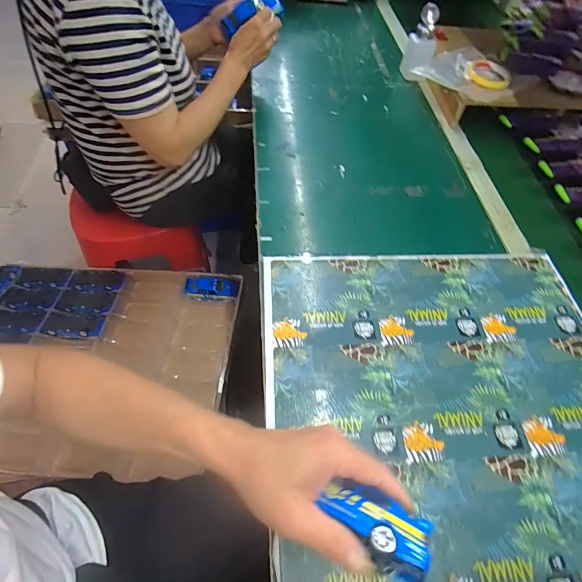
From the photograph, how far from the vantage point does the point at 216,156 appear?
834 millimetres

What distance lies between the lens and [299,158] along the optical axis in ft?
2.23

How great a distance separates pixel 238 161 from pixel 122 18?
43.1 centimetres

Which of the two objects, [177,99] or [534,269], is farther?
[177,99]

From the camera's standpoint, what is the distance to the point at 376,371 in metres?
0.44

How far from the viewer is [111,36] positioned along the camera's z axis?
50.6cm

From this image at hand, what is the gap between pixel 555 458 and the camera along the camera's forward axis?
398mm

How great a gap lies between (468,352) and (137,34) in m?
0.66

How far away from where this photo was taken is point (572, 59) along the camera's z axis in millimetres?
755

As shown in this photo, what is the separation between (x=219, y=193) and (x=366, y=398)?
0.74m

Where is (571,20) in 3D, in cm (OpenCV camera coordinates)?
(59.2, -57.1, 74.0)

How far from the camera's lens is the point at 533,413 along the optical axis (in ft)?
1.39

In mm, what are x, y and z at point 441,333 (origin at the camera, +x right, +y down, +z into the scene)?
(204, 58, 476)

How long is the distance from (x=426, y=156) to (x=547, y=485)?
54.3 centimetres

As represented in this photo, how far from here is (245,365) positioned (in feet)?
3.47

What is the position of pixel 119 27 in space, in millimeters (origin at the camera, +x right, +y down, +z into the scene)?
(-244, -376, 500)

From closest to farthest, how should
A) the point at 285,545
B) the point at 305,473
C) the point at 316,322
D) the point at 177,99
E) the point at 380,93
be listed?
the point at 305,473 → the point at 285,545 → the point at 316,322 → the point at 177,99 → the point at 380,93

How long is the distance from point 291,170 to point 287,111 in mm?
190

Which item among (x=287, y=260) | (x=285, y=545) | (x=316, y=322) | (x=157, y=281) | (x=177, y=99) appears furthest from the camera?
(x=157, y=281)

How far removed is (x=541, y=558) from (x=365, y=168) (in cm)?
58.8

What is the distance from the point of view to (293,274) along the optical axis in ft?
1.70

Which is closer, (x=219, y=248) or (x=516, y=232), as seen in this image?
(x=516, y=232)

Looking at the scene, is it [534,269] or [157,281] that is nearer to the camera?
[534,269]
